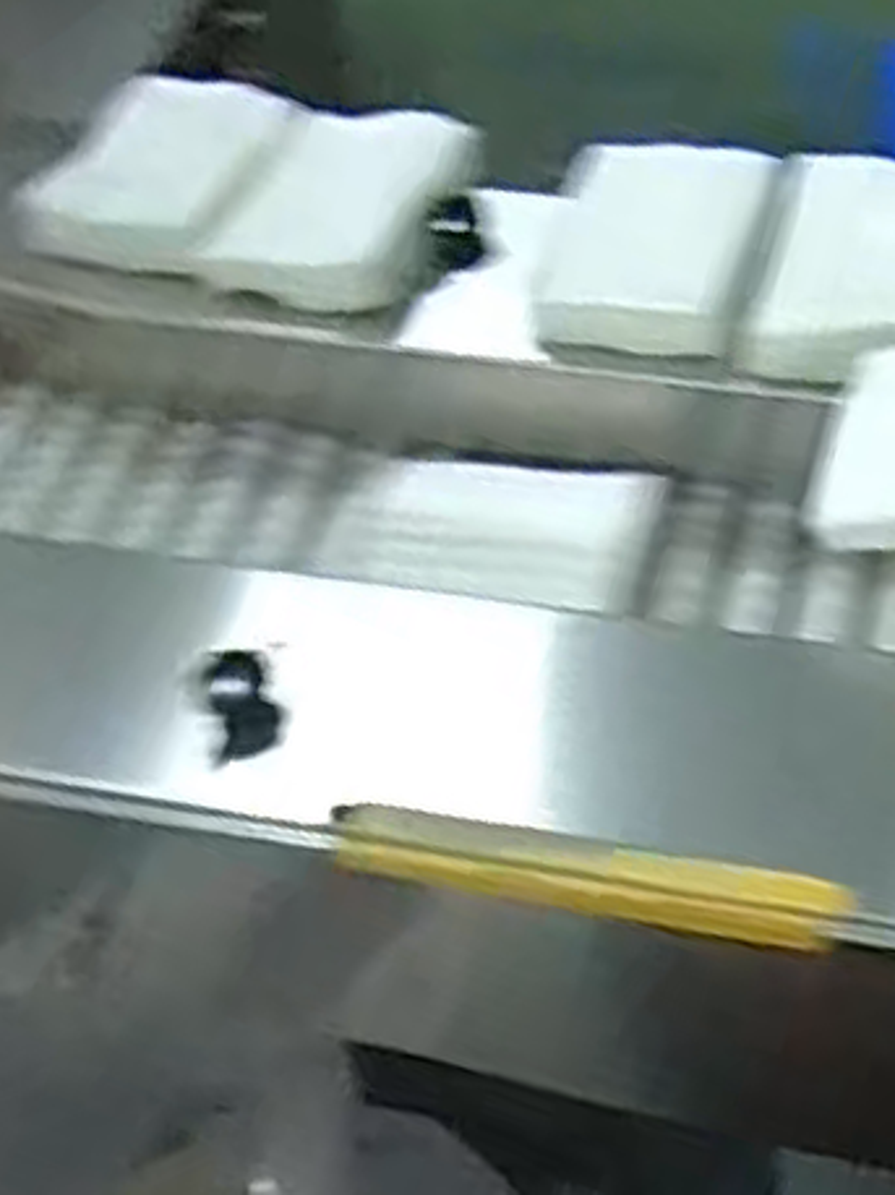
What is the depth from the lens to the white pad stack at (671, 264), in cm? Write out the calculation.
Opposite edges: (537, 338), (780, 161)
True span parallel to the image plane ≈ 11.2 cm
Span in pixels = sqrt((780 - 537)^2 + (338 - 161)^2) = 301 px
Focal length ≈ 1660 px
Depth = focal length * true span / span in pixels = 1660 * 11.2 / 301 = 61.8 cm
